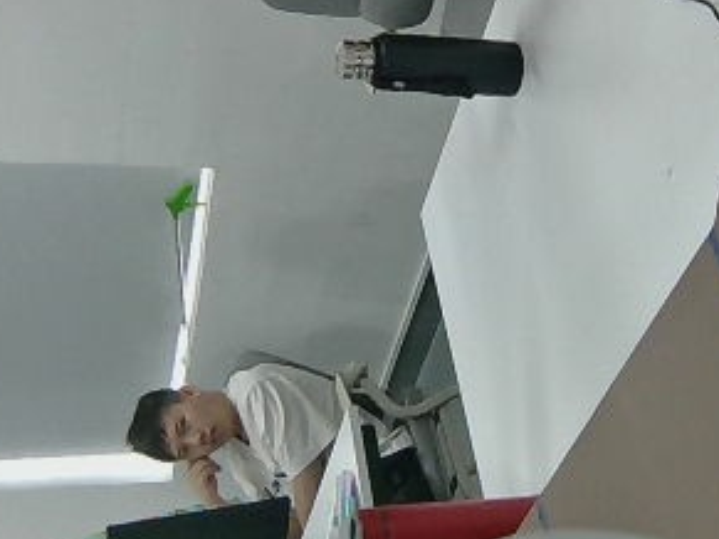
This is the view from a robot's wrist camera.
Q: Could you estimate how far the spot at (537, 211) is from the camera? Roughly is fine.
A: 1355 mm.
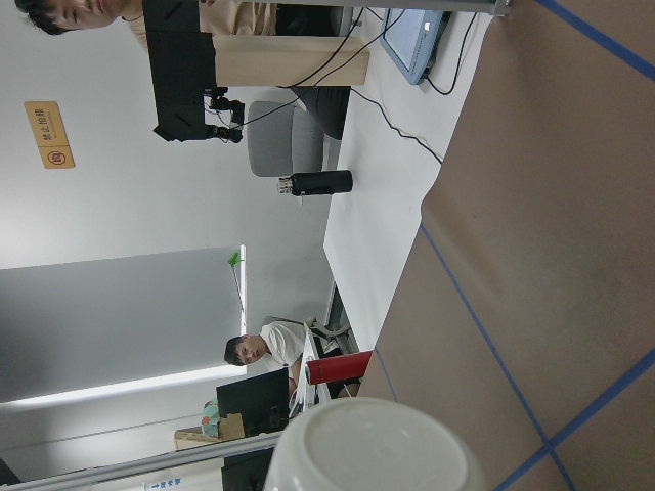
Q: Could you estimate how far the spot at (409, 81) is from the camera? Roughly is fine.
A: 973 mm.
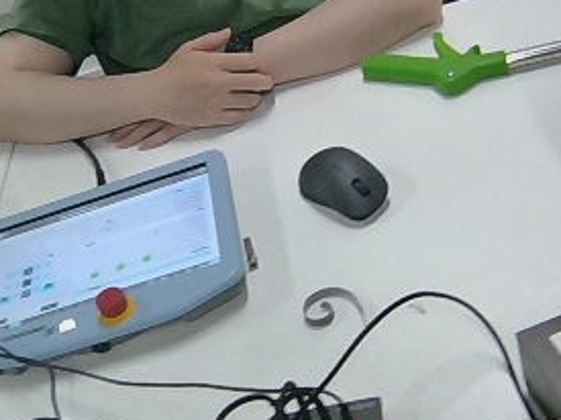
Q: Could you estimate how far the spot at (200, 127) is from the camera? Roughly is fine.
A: 1112 mm.
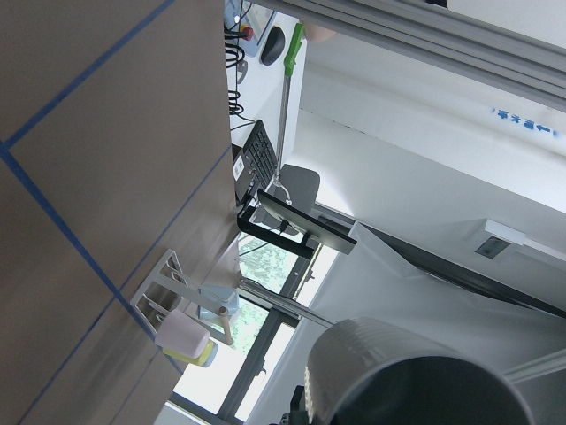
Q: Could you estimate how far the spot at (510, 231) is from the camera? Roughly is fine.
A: 2500 mm.
